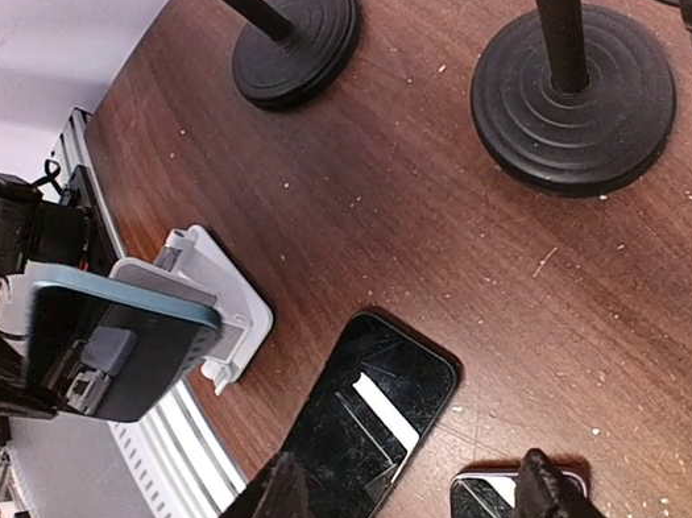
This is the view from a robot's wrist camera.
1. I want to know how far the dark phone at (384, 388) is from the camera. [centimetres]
~23.2 cm.
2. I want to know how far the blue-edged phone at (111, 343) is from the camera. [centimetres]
~13.5 cm.
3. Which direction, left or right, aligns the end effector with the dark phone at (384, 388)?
Left.
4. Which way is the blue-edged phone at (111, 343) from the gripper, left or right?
Left.
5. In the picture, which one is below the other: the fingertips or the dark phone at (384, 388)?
The fingertips.
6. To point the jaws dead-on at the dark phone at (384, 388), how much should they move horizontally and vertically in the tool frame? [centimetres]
Left: 1.1 cm, then down: 8.2 cm.
